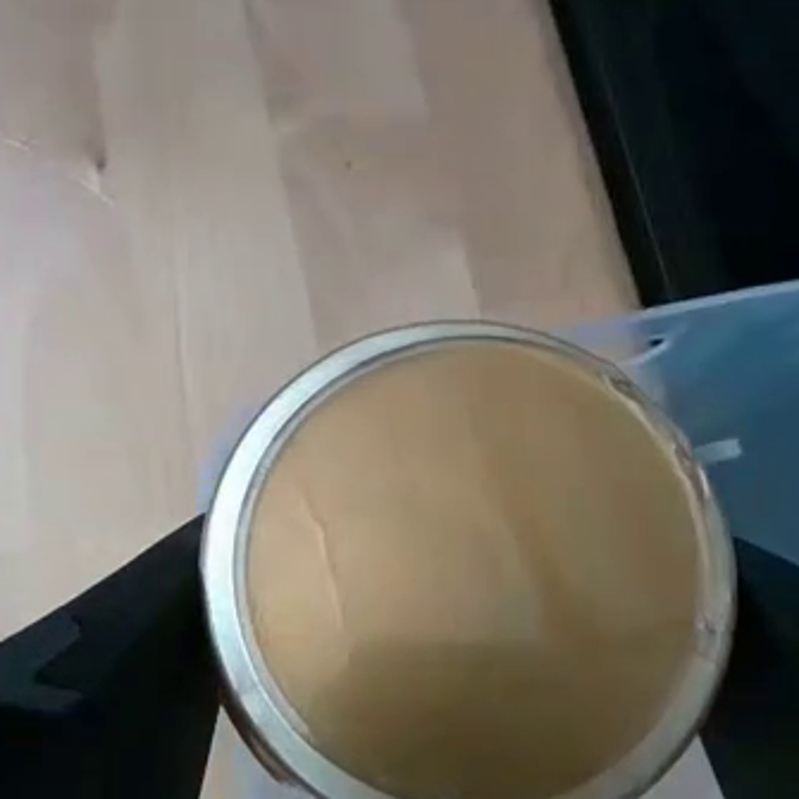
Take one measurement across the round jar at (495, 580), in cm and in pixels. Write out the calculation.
True size: about 5.7 cm
Edge pixels: (203, 580), (735, 580)
Size in the image = 735 - 203 = 532 px
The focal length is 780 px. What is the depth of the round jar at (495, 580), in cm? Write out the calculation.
Distance = focal length * true size / size in the image = 780 * 5.7 / 532 = 8.4 cm
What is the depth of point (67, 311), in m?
0.207
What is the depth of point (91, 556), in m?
0.196
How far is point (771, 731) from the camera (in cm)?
7.7
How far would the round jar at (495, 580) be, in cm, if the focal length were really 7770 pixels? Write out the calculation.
Distance = focal length * true size / size in the image = 7770 * 5.7 / 532 = 83.2 cm
